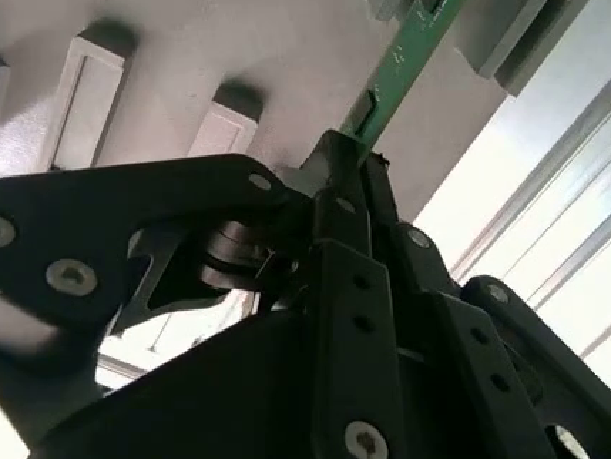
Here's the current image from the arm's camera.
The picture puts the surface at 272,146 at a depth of 206 millimetres.
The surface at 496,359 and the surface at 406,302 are 23 millimetres apart.
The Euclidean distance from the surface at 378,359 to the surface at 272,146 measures 137 millimetres.
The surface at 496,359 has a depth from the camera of 92 millimetres.
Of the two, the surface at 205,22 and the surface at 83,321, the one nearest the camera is the surface at 83,321.
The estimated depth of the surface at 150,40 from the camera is 185 millimetres.
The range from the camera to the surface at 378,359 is 80 millimetres.
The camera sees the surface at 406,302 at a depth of 111 millimetres.
